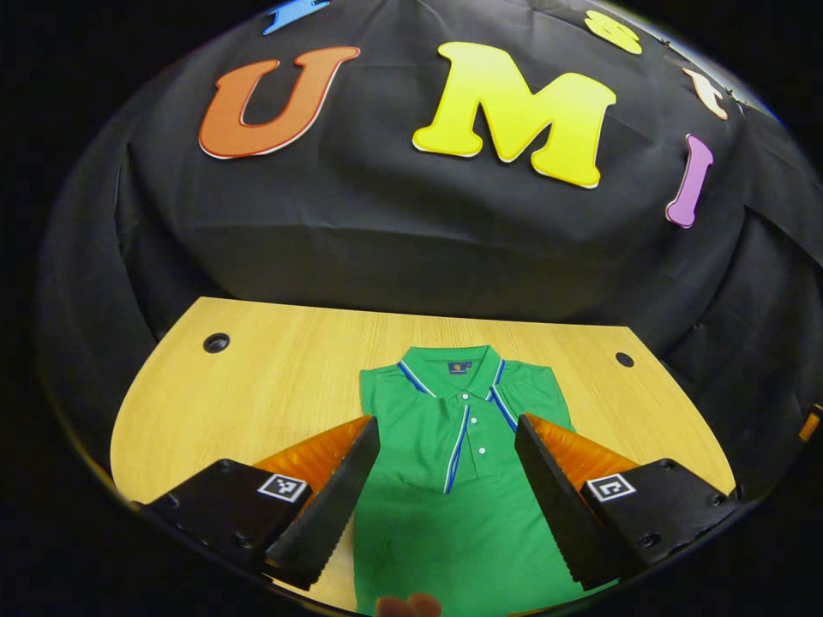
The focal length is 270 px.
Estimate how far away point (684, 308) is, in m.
0.650
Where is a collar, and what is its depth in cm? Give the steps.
Pixel: (430, 380)
Endpoints: (404, 372), (500, 372)
Apparent span = 500 - 404 = 96 px
True span ~ 15.1 cm
Depth = focal length * true span / apparent span = 270 * 15.1 / 96 = 42.5 cm
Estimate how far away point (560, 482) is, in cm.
7.6
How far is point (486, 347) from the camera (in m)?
0.469
